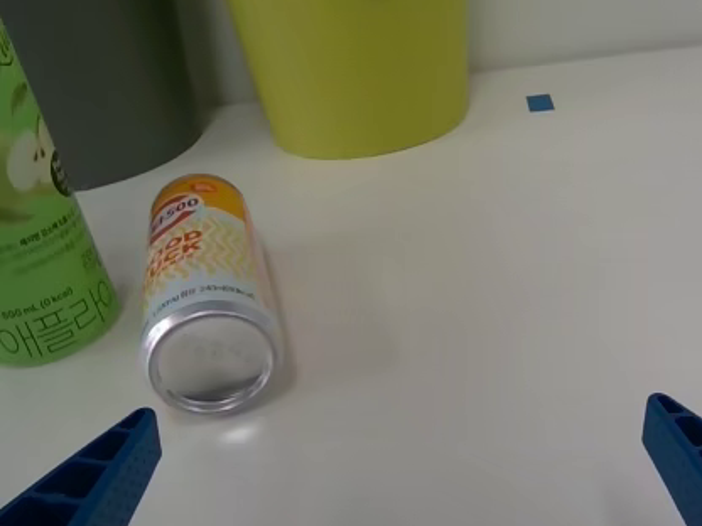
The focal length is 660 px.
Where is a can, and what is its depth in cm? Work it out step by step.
Location: (211, 322)
Opposite edges: (144, 293), (272, 293)
Size in the image = 272 - 144 = 128 px
Actual size: about 4.9 cm
Distance from the camera = focal length * actual size / size in the image = 660 * 4.9 / 128 = 25.3 cm
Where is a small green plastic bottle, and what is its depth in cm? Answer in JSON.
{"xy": [54, 289], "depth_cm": 29.3}
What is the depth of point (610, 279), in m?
0.306
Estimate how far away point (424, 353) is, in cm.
27.8
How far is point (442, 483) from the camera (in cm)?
21.9
